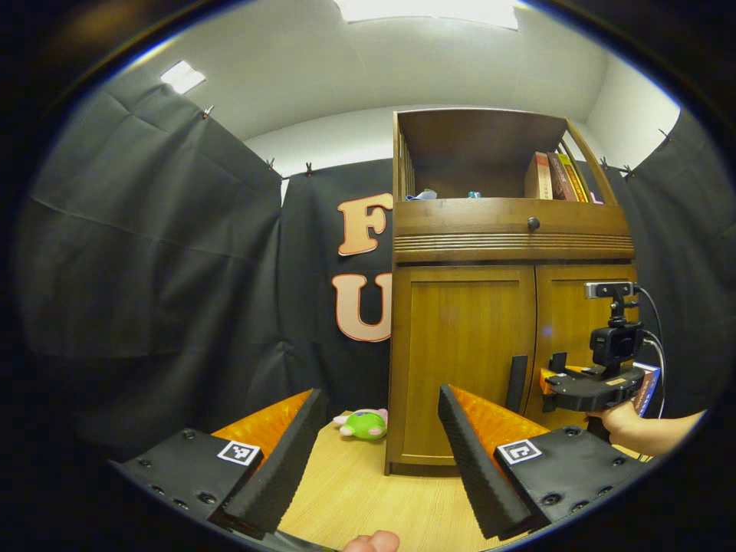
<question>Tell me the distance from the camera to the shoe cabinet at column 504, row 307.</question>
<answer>41.4 centimetres</answer>
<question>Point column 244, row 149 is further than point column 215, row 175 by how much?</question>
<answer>16.3 centimetres</answer>
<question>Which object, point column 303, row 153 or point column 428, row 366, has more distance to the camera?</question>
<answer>point column 303, row 153</answer>
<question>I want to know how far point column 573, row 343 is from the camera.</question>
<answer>35.5 centimetres</answer>
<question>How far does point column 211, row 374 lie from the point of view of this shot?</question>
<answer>66.8 centimetres</answer>
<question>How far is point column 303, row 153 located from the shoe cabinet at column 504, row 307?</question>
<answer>242.9 centimetres</answer>
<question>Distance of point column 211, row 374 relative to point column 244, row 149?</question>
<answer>111.1 centimetres</answer>
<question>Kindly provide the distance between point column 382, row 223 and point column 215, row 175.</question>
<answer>77.9 centimetres</answer>
